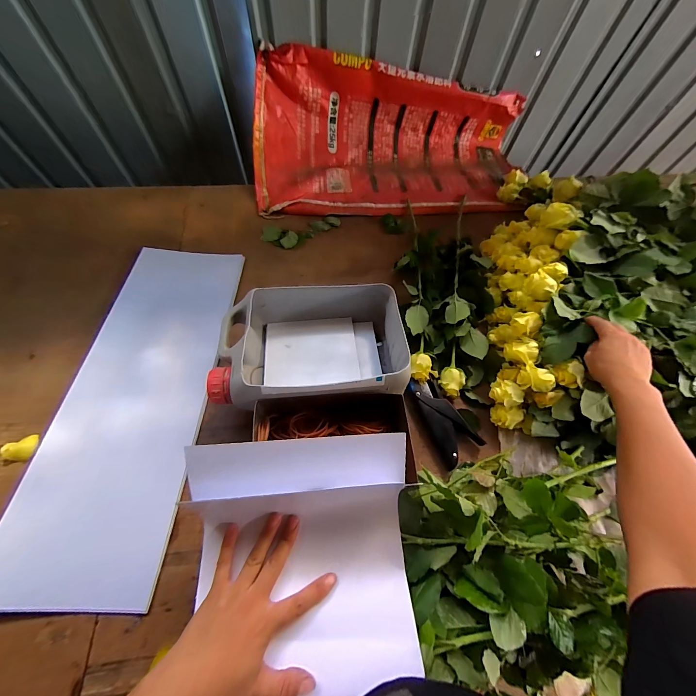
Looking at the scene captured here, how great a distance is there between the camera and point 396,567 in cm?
31.3

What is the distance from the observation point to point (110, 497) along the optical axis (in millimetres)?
444

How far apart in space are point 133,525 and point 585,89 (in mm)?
1457

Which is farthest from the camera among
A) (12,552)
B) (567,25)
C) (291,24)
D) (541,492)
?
(567,25)

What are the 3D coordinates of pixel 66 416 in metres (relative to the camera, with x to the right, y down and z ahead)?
(-0.431, 0.105, 0.460)

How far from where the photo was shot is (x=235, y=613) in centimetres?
26.9

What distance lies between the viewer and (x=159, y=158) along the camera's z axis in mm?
837

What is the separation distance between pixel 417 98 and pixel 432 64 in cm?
6.8

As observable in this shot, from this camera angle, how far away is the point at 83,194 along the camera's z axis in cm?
72.3

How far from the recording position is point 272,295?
506mm

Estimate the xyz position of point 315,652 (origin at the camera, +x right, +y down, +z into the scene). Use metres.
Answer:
(-0.030, 0.278, 0.274)

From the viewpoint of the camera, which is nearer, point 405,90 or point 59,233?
point 59,233

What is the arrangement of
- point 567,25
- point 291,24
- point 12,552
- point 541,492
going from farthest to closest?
1. point 567,25
2. point 291,24
3. point 12,552
4. point 541,492

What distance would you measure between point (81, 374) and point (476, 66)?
1.07m

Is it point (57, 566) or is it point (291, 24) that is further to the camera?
point (291, 24)

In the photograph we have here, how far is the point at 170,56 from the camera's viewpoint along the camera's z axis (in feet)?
2.14

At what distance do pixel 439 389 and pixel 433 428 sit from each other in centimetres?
6.8

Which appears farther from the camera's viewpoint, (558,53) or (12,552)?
(558,53)

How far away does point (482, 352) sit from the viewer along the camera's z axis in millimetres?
519

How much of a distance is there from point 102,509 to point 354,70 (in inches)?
39.17

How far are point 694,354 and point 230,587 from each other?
2.258 feet

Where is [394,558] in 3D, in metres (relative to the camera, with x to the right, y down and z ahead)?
(0.049, 0.222, 0.317)

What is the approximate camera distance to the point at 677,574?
23.6 cm
